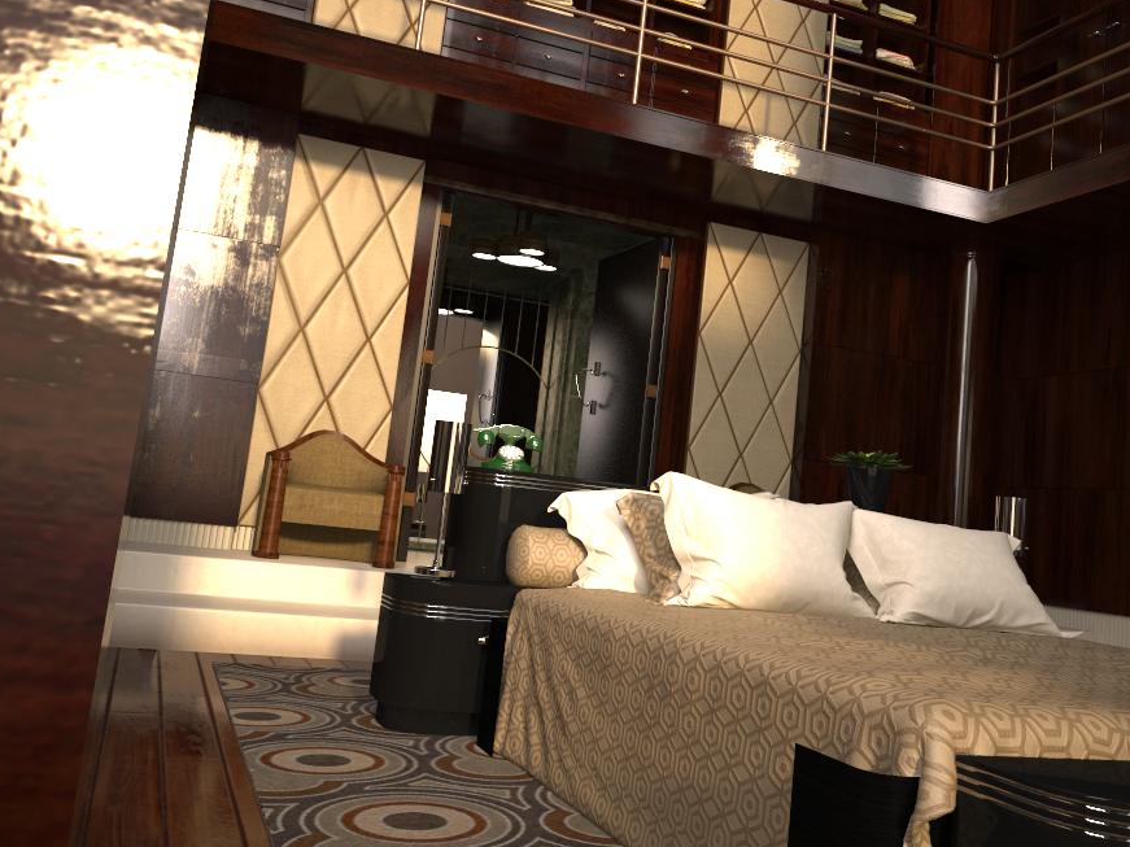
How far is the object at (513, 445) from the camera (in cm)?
324.9
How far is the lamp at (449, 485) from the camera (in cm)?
291.9
